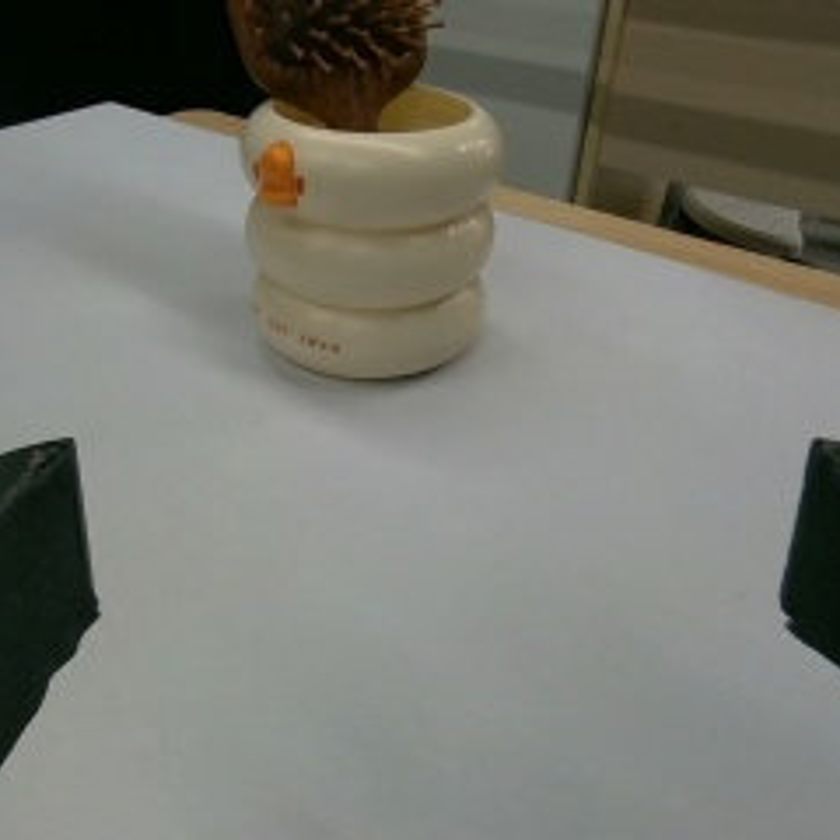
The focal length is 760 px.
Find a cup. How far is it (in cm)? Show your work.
Pixel: (372, 253)
Opposite edges: (246, 231), (491, 231)
Apparent size = 491 - 246 = 245 px
Real size ~ 9.6 cm
Depth = focal length * real size / apparent size = 760 * 9.6 / 245 = 29.8 cm
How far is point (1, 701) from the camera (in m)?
0.071
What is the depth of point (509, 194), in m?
0.541
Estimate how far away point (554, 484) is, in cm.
26.8
